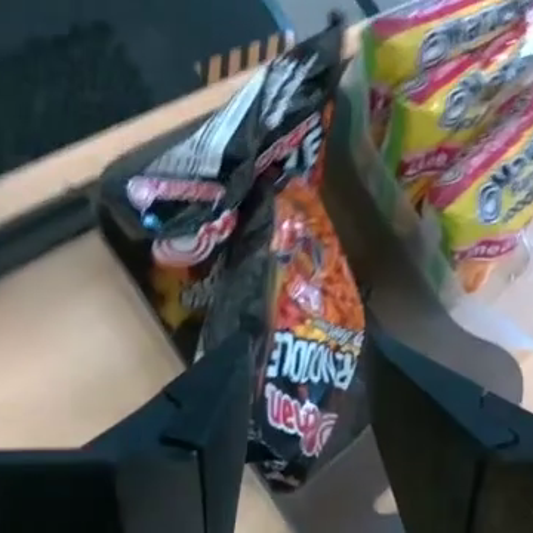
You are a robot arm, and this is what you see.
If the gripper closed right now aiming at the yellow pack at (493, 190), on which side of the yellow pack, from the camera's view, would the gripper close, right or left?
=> Left.
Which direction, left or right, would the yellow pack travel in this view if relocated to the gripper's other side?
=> Left.
